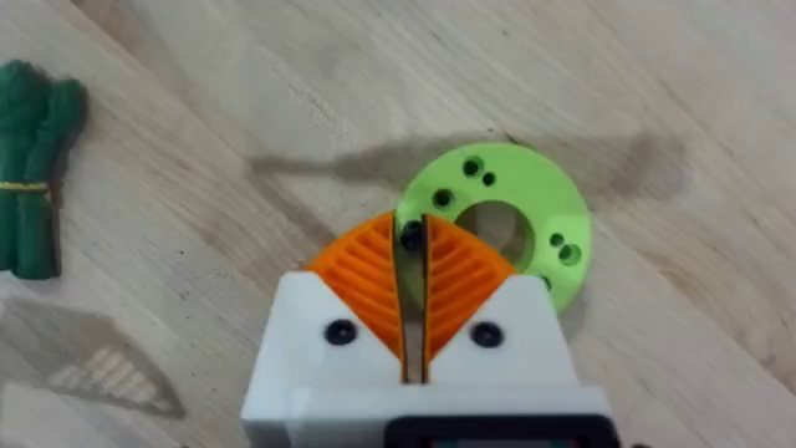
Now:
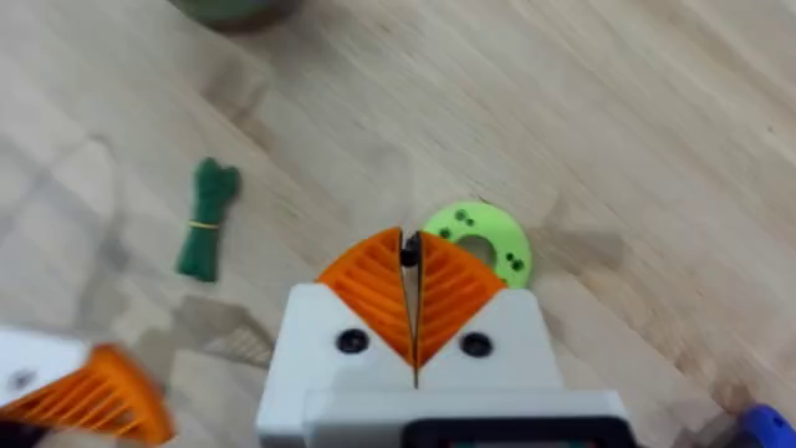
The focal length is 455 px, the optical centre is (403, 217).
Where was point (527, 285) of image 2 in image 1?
[581, 284]
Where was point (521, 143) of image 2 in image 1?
[582, 38]
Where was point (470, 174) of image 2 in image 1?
[490, 93]
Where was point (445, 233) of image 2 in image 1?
[445, 195]
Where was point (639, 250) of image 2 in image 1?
[772, 227]
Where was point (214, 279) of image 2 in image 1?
[55, 273]
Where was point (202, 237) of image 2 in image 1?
[12, 202]
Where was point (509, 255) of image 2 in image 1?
[555, 237]
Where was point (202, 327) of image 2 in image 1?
[41, 350]
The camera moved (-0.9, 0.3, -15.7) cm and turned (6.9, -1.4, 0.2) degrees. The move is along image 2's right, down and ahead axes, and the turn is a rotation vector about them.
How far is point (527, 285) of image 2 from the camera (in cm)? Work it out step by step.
Same point in image 1: (581, 284)
Lens distortion: small
With the camera's turn undone = (581, 284) rotated by (-6.9, 1.4, -0.2) degrees = (599, 342)
Shift in x = 599 - 527 = 72 px
Pixels from centre = 599 - 403 = 196 px
Depth = (focal length * move right - pixels from centre * move ahead) / shift = (455 * (-0.9) - 196 * (-15.7)) / 72 = (-409.5 - (-3077.2)) / 72 = 2667.7 / 72 = 37.1 cm
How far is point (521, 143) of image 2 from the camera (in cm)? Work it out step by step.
Same point in image 1: (582, 38)
Lens distortion: small
With the camera's turn undone = (582, 38) rotated by (-6.9, 1.4, -0.2) degrees = (587, 97)
Shift in x = 587 - 521 = 66 px
Pixels from centre = 587 - 403 = 184 px
Depth = (focal length * move right - pixels from centre * move ahead) / shift = (455 * (-0.9) - 184 * (-15.7)) / 66 = (-409.5 - (-2888.8)) / 66 = 2479.3 / 66 = 37.6 cm
